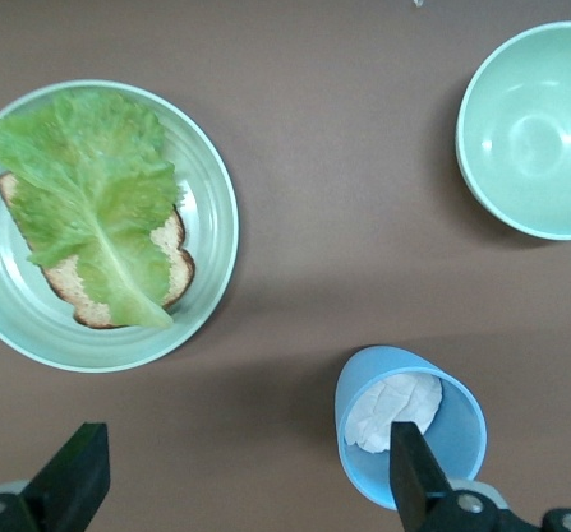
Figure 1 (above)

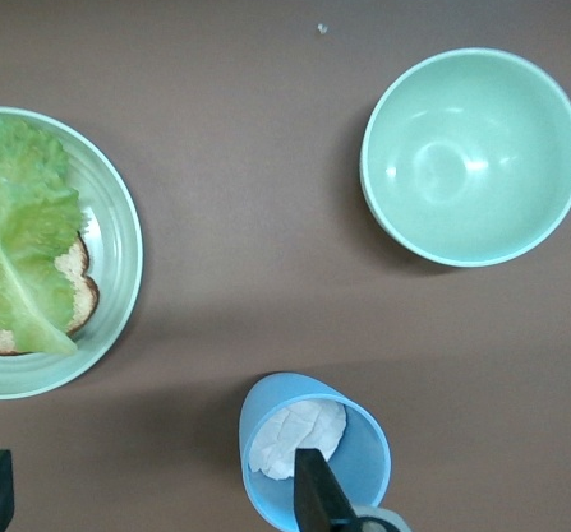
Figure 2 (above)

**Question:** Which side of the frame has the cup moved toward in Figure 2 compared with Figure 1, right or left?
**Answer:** left

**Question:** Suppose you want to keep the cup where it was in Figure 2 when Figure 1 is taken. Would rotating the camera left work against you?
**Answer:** yes

